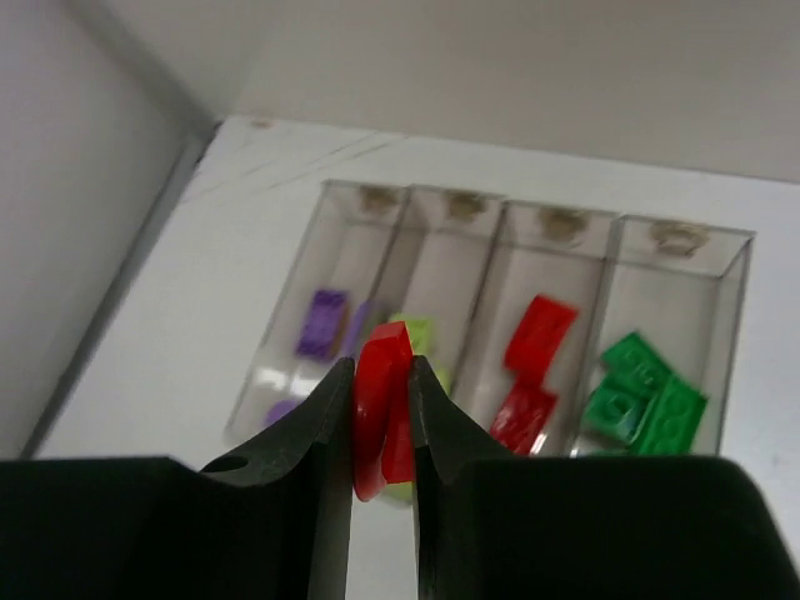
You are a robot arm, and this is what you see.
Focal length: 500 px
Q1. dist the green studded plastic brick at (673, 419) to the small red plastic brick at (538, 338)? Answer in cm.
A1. about 9.6 cm

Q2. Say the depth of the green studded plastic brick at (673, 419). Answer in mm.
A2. about 304 mm

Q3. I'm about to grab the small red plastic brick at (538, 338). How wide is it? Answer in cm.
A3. about 2.9 cm

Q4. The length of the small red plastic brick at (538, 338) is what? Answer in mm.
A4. about 58 mm

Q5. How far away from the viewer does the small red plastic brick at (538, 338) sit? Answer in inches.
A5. about 13.4 in

